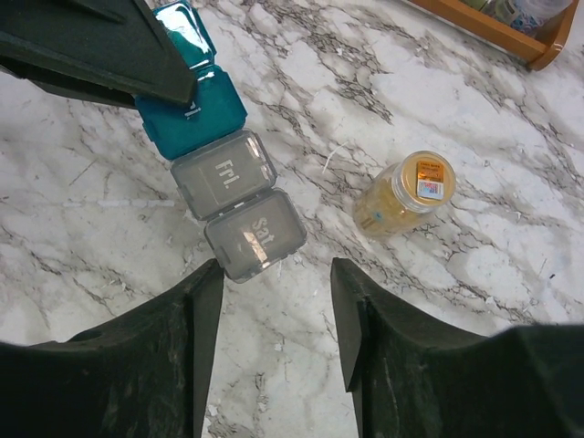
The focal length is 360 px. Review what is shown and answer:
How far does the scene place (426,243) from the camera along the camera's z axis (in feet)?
1.06

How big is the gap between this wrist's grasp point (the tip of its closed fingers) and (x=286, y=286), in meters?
0.16

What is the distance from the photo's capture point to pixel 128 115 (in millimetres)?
319

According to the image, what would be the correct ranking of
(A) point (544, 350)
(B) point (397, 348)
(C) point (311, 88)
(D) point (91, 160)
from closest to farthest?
(A) point (544, 350), (B) point (397, 348), (D) point (91, 160), (C) point (311, 88)

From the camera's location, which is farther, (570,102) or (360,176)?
(570,102)

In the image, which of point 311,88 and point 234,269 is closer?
point 234,269

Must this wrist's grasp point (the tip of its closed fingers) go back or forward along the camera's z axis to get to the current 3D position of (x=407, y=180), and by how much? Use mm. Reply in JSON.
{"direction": "forward", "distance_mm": 84}

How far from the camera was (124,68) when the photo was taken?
132mm

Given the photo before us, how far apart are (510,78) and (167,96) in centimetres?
38.5

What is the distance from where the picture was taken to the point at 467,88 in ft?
1.21

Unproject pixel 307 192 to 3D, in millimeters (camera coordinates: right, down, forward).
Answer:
(13, -25, 322)

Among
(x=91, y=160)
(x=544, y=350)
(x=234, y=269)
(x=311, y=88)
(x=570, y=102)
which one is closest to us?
(x=544, y=350)

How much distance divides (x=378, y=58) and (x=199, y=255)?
10.35 inches

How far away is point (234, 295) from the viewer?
294mm

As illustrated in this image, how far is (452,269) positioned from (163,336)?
300 mm

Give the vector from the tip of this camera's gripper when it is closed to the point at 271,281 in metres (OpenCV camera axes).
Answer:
(-0.012, 0.032, 0.151)

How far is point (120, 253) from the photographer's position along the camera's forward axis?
0.955ft

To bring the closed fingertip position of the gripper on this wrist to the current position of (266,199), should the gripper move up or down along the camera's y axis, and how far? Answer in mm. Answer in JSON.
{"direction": "up", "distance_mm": 27}

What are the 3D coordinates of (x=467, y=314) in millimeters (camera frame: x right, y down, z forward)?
(153, 82, 314)

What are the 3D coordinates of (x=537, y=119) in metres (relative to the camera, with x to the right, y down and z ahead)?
(0.256, -0.106, 0.372)

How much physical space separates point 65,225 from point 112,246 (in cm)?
4.3

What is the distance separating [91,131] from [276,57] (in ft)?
0.60

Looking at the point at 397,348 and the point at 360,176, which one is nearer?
the point at 397,348

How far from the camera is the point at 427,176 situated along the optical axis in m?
0.23

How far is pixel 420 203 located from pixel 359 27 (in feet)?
0.78

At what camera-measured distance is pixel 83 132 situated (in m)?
0.31

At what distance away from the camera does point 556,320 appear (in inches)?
12.67
